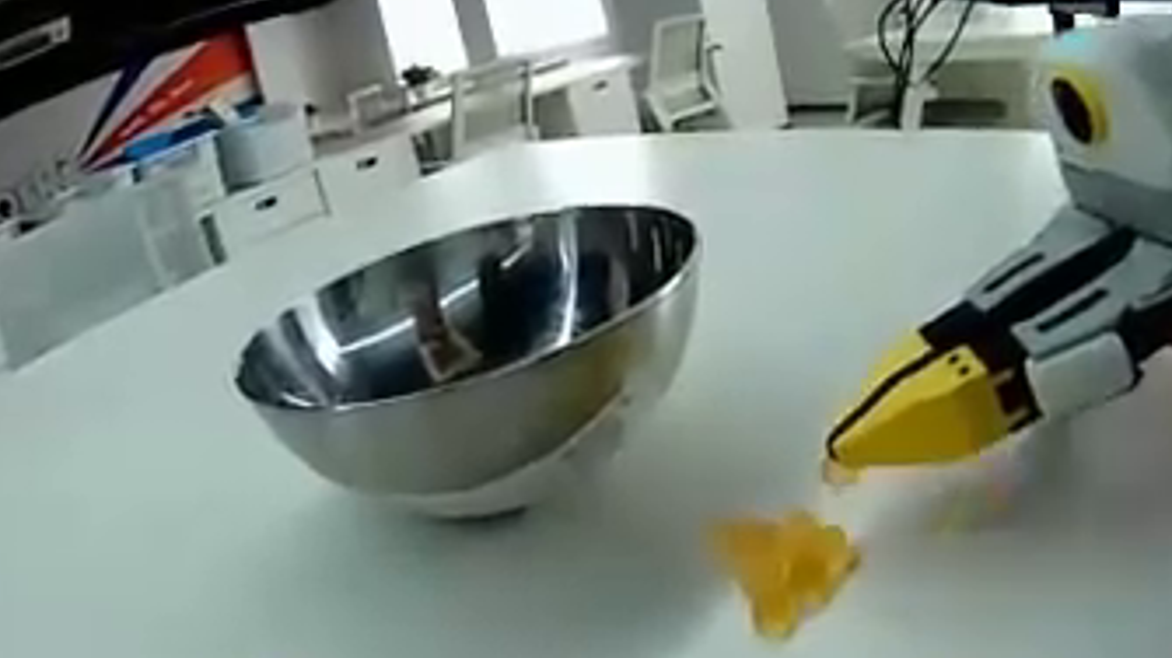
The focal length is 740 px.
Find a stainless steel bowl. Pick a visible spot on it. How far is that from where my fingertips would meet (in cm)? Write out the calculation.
Where the fingertips would meet: pixel (597, 621), depth ≈ 12.4 cm
Stainless steel bowl: pixel (453, 407), depth ≈ 22.2 cm
Forward = object depth - fingertip depth = 22.2 - 12.4 = 9.8 cm
Right of the fingertips ≈ -4.6 cm
Down from the fingertips ≈ -2.9 cm
Total distance = √(forward² + right² + down²) = √(9.8² + (-4.6)² + (-2.9)²) = 11.2 cm
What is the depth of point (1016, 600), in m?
0.20
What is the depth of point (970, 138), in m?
0.77
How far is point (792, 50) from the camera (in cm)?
461.1
